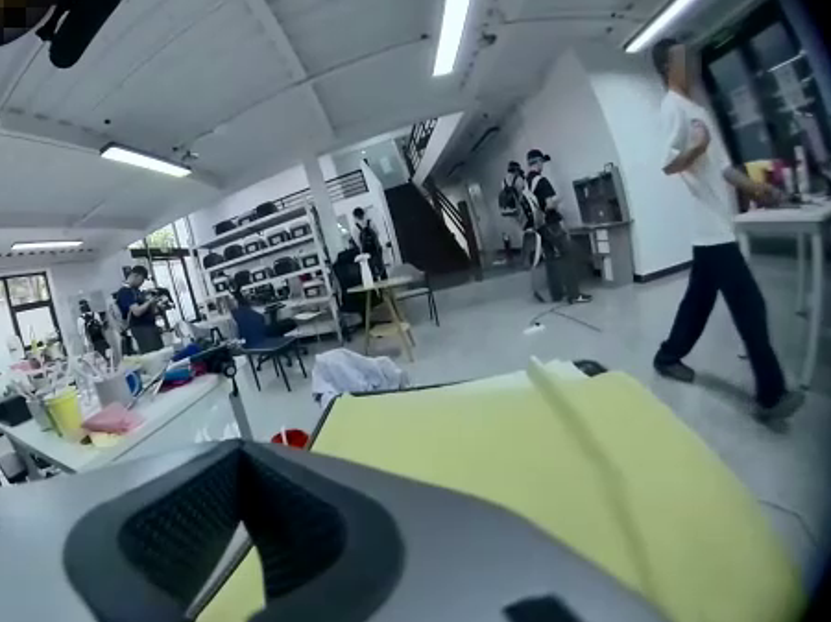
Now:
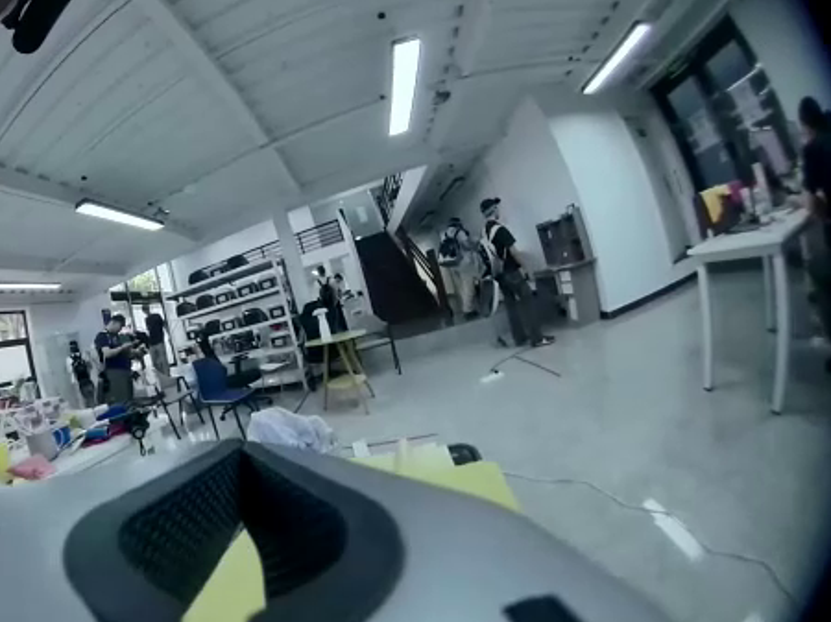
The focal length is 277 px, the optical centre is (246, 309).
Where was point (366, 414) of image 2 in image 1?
[411, 361]
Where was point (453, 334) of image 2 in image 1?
[489, 288]
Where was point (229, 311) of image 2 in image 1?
[259, 261]
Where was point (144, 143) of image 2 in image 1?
[174, 80]
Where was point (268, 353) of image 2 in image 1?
[301, 303]
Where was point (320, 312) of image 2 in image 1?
[362, 258]
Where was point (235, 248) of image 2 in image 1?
[261, 197]
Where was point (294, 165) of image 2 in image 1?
[328, 106]
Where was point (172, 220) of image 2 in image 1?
[199, 166]
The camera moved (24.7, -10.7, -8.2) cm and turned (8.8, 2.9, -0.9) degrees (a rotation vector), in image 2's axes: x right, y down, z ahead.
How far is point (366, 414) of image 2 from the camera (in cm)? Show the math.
Same point in image 1: (411, 361)
Lens distortion: too large to triangulate
Depth by eye ≈ 224.5 cm
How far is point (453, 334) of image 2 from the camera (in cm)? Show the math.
Same point in image 1: (489, 288)
Lens distortion: too large to triangulate
Depth by eye ≈ 321.4 cm
